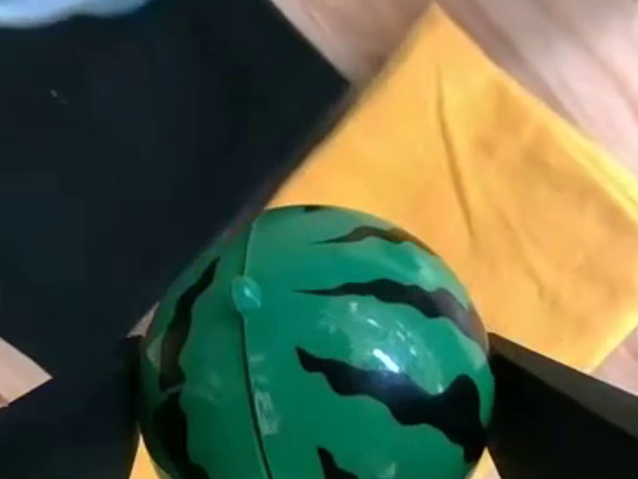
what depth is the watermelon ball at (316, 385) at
7.5 centimetres, roughly.
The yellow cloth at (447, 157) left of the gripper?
No
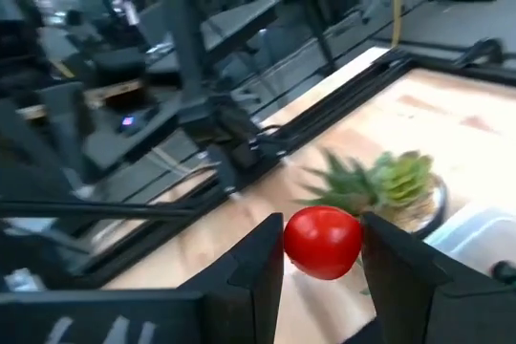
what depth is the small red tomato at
9.6 centimetres, roughly.
